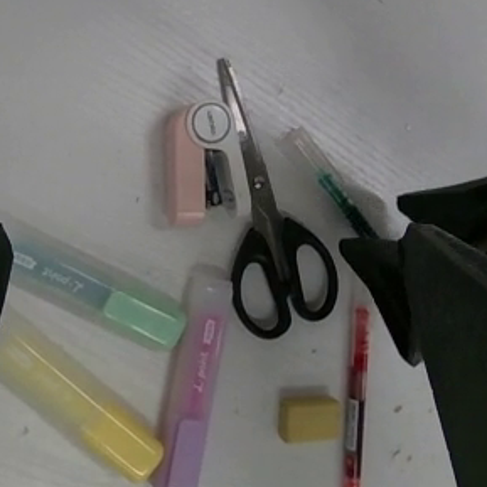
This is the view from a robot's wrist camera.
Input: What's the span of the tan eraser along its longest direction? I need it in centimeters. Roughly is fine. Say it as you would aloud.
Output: four centimetres
